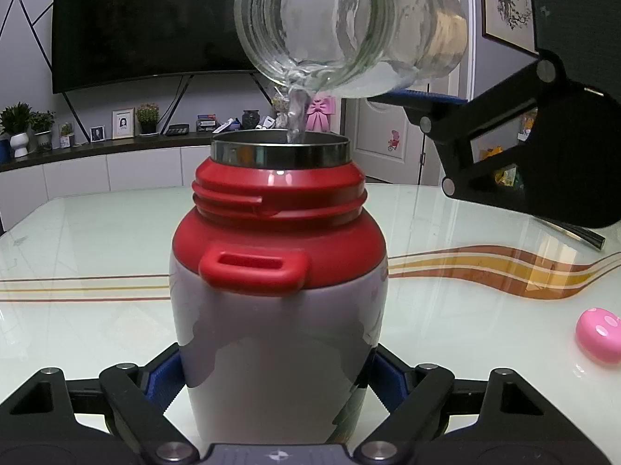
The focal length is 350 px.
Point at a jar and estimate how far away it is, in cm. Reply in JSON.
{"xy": [278, 278], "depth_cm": 8.1}
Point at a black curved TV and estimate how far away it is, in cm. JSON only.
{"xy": [154, 18], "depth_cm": 128.6}
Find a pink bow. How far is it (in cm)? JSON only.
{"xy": [325, 106], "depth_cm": 155.3}
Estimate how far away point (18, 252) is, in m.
0.325
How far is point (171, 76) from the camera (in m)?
1.470
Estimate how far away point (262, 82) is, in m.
1.611
